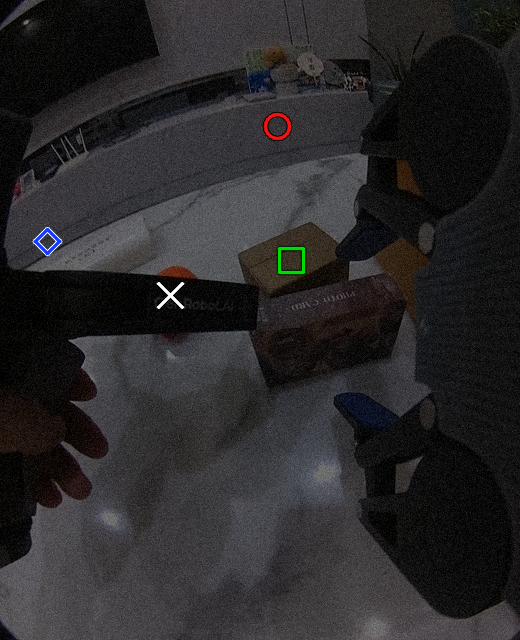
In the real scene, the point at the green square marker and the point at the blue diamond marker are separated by 1720 millimetres, point to point.
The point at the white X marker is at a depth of 95 millimetres.
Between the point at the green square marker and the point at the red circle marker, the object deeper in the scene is the point at the red circle marker.
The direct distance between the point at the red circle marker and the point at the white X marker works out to 1514 millimetres.
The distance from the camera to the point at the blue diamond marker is 1281 millimetres.
